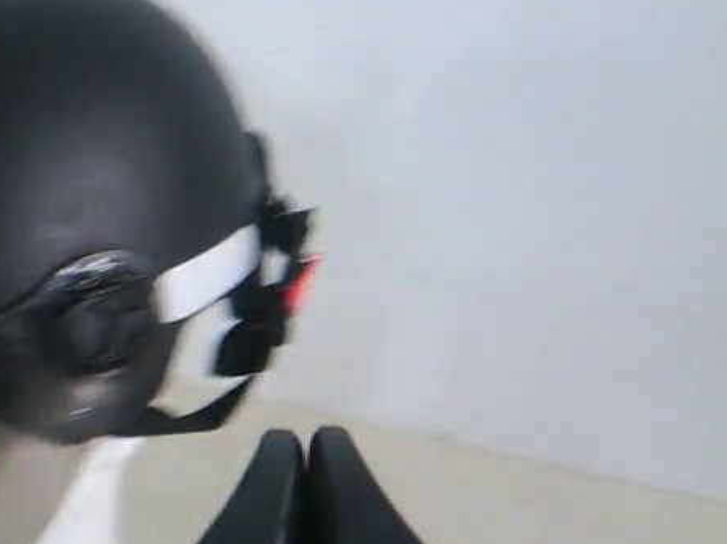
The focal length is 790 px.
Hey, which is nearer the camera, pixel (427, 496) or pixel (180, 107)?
Out of pixel (427, 496) and pixel (180, 107), closest to the camera is pixel (180, 107).
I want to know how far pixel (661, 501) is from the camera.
From the viewpoint of this photo, pixel (661, 501) is 67.0 centimeters away.
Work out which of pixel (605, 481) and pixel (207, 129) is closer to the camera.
Comparing pixel (605, 481) and pixel (207, 129), the smaller distance from the camera belongs to pixel (207, 129).
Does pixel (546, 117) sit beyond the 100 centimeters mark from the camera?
no
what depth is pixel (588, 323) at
Looking through the camera, pixel (588, 323) is about 65.9 centimeters away.
